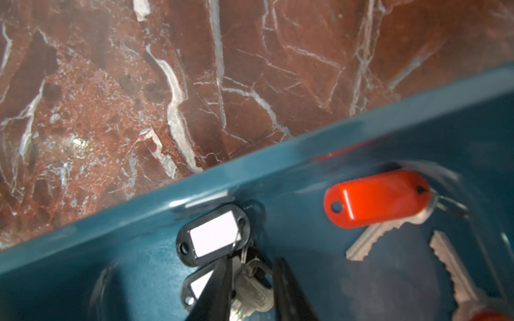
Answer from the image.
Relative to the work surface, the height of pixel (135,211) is seven centimetres.
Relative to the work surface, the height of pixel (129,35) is zero centimetres.
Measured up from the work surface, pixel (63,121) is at zero centimetres.
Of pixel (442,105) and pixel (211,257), pixel (211,257) is lower.
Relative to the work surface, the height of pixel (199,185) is seven centimetres.
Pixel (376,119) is seven centimetres above the work surface.
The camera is eleven centimetres above the work surface.
